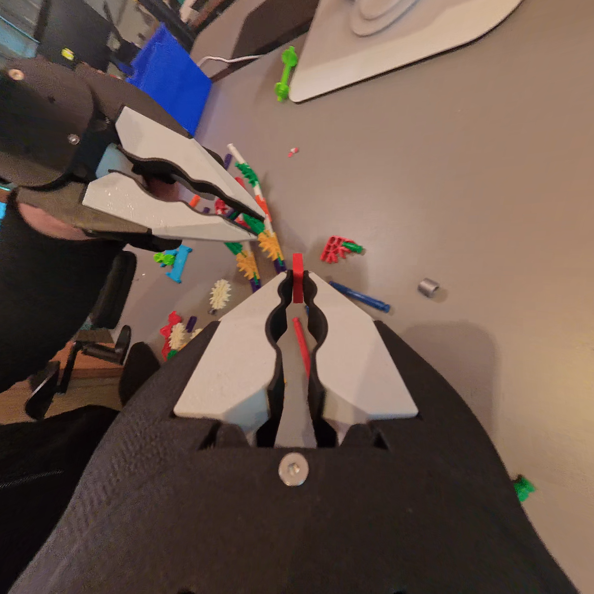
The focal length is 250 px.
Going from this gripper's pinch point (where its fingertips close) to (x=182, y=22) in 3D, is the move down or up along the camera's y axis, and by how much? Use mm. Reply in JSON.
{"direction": "up", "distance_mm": 861}

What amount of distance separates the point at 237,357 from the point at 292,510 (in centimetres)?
4.4

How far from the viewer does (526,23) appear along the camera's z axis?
0.158 metres

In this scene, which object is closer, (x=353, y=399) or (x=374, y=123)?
(x=353, y=399)

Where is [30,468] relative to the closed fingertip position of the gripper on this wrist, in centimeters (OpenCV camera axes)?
(-27.8, 19.3, 10.7)

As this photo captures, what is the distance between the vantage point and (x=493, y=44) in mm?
168

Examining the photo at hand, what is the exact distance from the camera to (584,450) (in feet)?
0.357

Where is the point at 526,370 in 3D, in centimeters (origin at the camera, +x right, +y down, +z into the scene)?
(11.6, 3.7, 12.6)

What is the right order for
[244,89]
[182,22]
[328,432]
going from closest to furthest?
[328,432], [244,89], [182,22]

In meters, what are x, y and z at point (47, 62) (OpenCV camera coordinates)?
(-0.141, -0.132, 0.140)

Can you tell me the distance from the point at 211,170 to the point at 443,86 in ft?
0.597

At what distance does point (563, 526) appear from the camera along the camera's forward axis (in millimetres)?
108

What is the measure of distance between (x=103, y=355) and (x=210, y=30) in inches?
30.57

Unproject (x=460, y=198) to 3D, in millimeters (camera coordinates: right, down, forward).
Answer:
(106, -64, 162)

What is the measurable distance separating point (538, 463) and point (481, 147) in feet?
0.591

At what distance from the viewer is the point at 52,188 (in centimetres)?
14.5

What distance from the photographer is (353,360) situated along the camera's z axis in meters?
0.079

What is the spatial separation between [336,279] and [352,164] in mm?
107

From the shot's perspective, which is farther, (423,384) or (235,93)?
(235,93)

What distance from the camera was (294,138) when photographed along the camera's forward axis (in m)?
0.290

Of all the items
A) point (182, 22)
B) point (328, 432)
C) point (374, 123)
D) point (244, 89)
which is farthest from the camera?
point (182, 22)

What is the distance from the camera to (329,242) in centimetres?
21.8

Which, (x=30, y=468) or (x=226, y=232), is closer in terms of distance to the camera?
(x=226, y=232)

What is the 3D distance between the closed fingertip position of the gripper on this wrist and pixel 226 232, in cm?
5.6

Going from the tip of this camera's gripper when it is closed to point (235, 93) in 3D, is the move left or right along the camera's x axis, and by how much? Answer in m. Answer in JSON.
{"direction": "left", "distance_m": 0.105}

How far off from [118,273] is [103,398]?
0.360 m

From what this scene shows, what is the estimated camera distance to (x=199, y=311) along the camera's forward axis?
34.9cm
